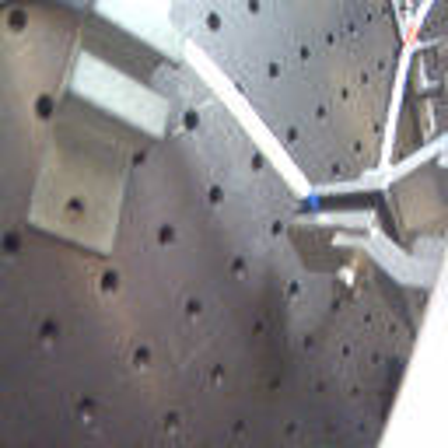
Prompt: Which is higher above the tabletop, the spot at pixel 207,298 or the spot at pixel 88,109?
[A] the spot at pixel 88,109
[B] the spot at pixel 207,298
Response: [A] the spot at pixel 88,109

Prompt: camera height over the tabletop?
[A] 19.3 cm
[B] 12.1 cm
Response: [B] 12.1 cm

